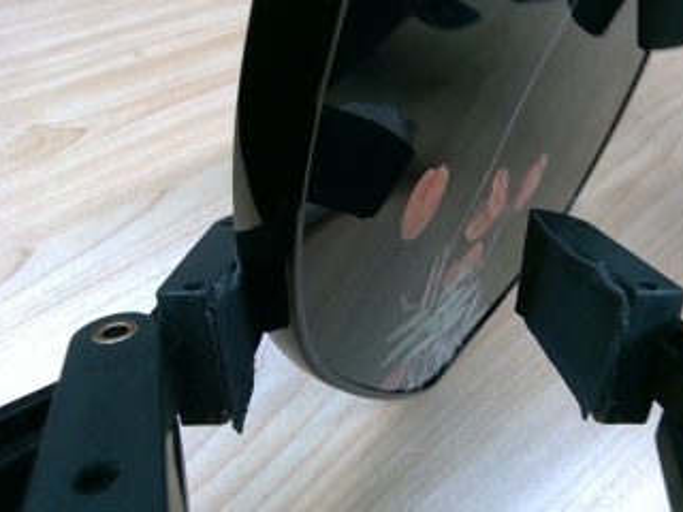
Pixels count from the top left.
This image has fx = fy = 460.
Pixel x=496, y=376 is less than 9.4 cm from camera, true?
no
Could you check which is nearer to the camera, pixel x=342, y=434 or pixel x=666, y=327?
pixel x=666, y=327
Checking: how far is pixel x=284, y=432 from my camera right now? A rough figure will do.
about 18 cm
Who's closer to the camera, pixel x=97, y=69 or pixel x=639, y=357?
pixel x=639, y=357
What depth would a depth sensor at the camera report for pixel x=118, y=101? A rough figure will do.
about 27 cm
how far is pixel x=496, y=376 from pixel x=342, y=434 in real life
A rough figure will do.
about 7 cm
